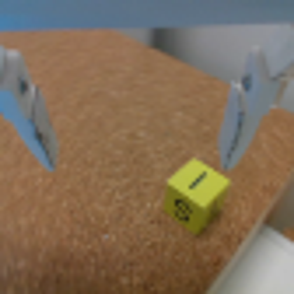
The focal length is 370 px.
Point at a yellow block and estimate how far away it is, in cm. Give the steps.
Pixel: (197, 190)
Edges: (176, 219), (211, 171)
Apparent span = sqrt((211 - 176)^2 + (219 - 171)^2) = 59 px
Actual span: about 4.4 cm
Depth = focal length * actual span / apparent span = 370 * 4.4 / 59 = 27.6 cm
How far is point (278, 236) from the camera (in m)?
0.404
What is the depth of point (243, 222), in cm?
28.9
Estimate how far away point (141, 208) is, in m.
0.290
